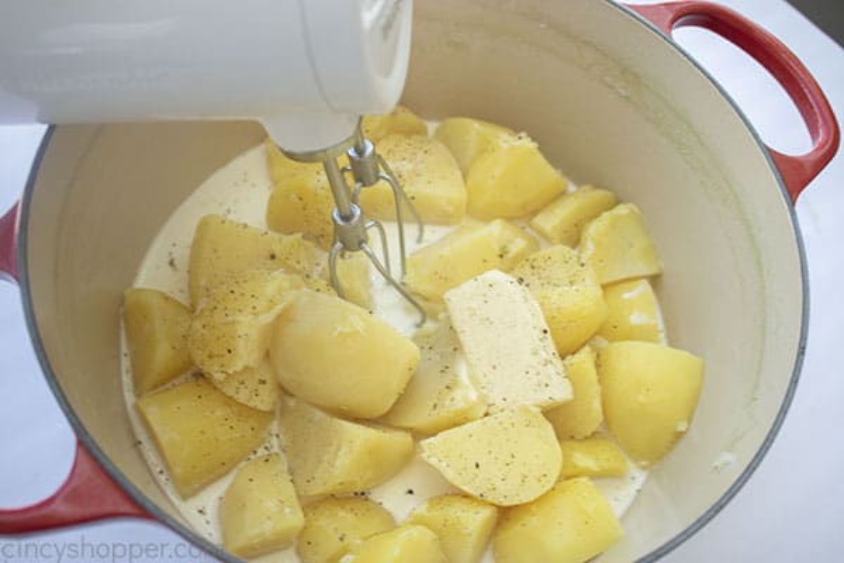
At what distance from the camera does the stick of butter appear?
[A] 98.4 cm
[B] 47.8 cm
B
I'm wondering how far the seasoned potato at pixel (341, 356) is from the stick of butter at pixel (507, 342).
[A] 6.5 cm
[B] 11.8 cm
A
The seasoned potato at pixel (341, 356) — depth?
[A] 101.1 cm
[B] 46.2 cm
B
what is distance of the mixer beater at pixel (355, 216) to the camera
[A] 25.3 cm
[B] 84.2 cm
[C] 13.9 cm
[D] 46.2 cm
D
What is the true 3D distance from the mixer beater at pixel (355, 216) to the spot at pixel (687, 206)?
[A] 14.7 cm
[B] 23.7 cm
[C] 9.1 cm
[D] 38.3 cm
A
